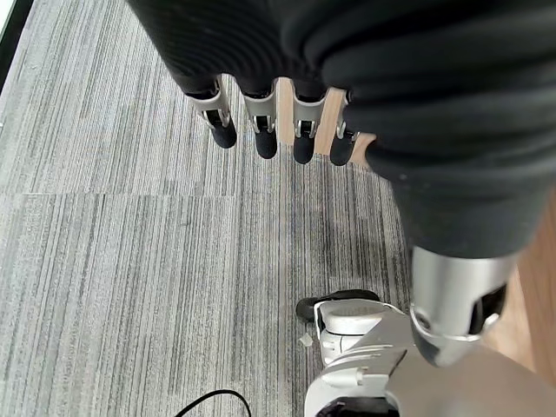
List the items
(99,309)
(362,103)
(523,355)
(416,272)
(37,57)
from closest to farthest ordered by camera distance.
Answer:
(362,103), (416,272), (523,355), (99,309), (37,57)

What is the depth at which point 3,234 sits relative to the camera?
2.163ft

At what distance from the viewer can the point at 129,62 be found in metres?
0.784

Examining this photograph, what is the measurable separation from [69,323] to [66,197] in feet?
0.995

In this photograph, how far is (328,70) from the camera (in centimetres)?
6.3

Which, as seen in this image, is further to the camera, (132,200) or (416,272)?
(132,200)

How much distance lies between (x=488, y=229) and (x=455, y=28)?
4.2 cm

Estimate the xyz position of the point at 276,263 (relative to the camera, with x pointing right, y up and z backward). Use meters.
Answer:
(-0.017, -0.096, -0.640)

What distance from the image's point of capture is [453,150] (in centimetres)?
5.5

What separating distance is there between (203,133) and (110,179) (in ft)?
0.856

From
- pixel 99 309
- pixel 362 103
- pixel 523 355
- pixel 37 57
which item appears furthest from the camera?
pixel 37 57

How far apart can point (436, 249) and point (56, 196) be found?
2.836 ft

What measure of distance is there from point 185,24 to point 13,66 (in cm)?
111.8

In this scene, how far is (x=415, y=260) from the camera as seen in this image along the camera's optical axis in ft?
0.265

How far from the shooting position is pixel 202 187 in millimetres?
686

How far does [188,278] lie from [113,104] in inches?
20.79

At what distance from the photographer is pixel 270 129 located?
0.172 m

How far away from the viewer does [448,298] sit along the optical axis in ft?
0.257

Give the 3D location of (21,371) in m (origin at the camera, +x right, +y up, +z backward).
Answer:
(-0.577, -0.327, -0.589)

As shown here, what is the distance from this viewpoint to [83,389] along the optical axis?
0.579m

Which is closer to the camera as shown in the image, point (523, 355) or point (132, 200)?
point (523, 355)

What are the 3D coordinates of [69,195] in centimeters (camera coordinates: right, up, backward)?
(-53.7, 7.0, -68.2)
